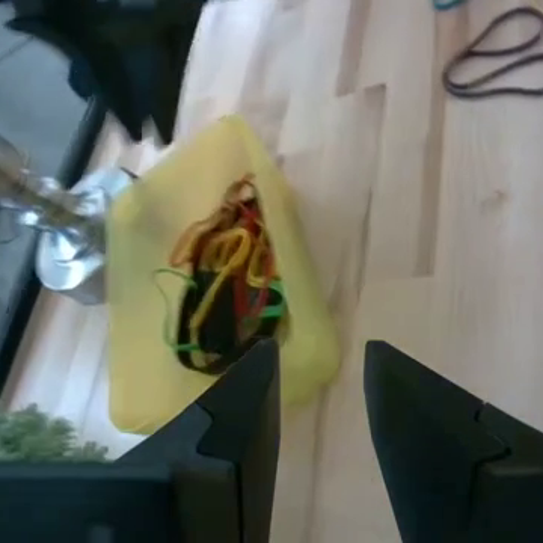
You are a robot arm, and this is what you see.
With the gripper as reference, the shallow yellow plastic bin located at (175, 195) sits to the left.
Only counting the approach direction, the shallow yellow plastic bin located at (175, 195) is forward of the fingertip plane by 27 cm.
